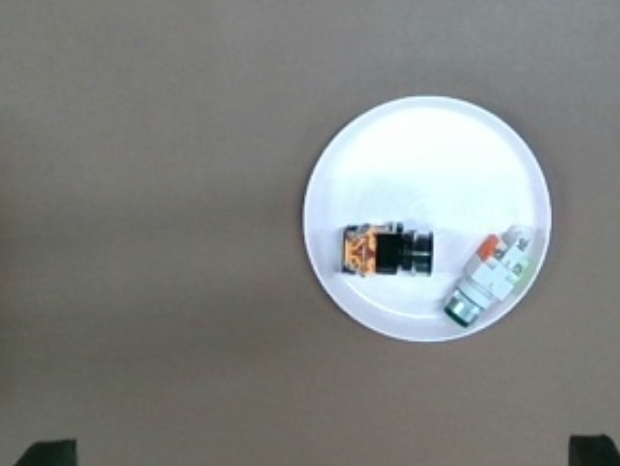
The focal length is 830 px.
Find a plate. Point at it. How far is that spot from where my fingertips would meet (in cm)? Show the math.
Where the fingertips would meet: at (323, 454), depth ~ 16.4 cm
Plate: at (427, 164), depth ~ 62.9 cm
Ahead = object depth - fingertip depth = 62.9 - 16.4 = 46.5 cm
Right of the fingertips ~ 4.8 cm
Down from the fingertips ~ -5.0 cm
Straight-line distance = sqrt(ahead**2 + right**2 + down**2) = sqrt(46.5**2 + 4.8**2 + (-5.0)**2) = 47.0 cm
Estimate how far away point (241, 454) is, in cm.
64.7
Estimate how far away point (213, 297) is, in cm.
63.9
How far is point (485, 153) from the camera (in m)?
0.628
